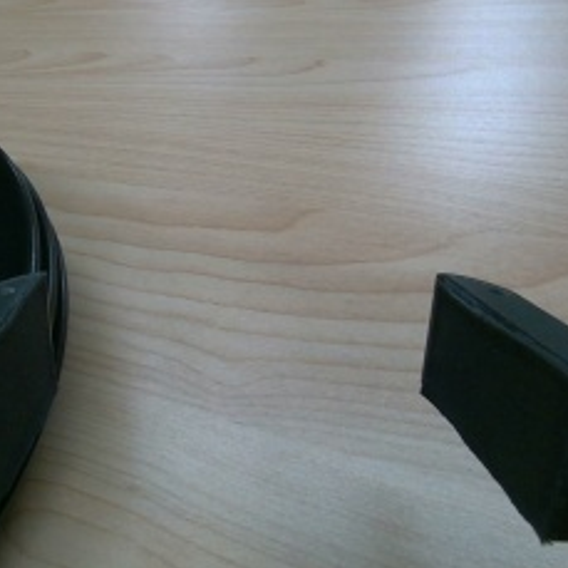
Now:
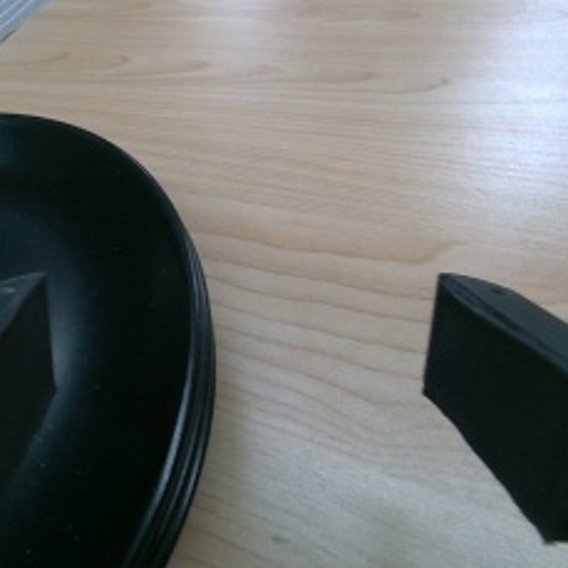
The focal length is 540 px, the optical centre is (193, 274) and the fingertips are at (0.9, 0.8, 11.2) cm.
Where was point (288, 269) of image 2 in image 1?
[161, 243]
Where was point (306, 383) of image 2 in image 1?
[167, 346]
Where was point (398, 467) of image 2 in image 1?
[242, 415]
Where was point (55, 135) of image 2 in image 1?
out of view
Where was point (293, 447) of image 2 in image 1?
[151, 405]
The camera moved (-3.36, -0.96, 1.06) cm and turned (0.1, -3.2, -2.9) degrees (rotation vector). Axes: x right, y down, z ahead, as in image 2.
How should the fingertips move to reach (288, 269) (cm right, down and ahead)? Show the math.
Same point in image 1: (161, 243)
Lens distortion: small
Corrected for the turn = (161, 243) rotated by (-0.1, 3.2, 2.9) degrees = (193, 243)
Disparity in x = 193 - 288 = -95 px
Pixels from centre = 193 - 193 = 0 px
Depth = (focal length × move right - pixels from centre × move ahead) / disparity = (540 × (-3.36) - 0 × 1.06) / (-95) = (-1814.4 - 0) / (-95) = -1814.4 / (-95) = 19.1 cm
Right of the camera = (x - centre x) × depth / focal length = (288 - 193) × 19.1 / 540 = 3.4 cm
Down from the camera = (y - centre y) × depth / focal length = (269 - 274) × 19.1 / 540 = -0.2 cm
From the fingertips = (right, down, depth) - fingertips = (3.4, -0.2, 19.1) - (0.9, 0.8, 11.2) = (2.5, -1.0, 7.9) cm
Would closing now pinch that exact spot? no
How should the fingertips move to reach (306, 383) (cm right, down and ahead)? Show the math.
Same point in image 1: (167, 346)
Lens distortion: small
Corrected for the turn = (167, 346) rotated by (-0.1, 3.2, 2.9) degrees = (194, 346)
Disparity in x = 194 - 306 = -112 px
Pixels from centre = 194 - 193 = 1 px
Depth = (focal length × move right - pixels from centre × move ahead) / disparity = (540 × (-3.36) - 1 × 1.06) / (-112) = (-1814.4 - 1.06) / (-112) = -1815.46 / (-112) = 16.2 cm
Right of the camera = (x - centre x) × depth / focal length = (306 - 193) × 16.2 / 540 = 3.4 cm
Down from the camera = (y - centre y) × depth / focal length = (383 - 274) × 16.2 / 540 = 3.3 cm
From the fingertips = (right, down, depth) - fingertips = (3.4, 3.3, 16.2) - (0.9, 0.8, 11.2) = (2.5, 2.5, 5.0) cm
Would closing now pinch that exact spot? no
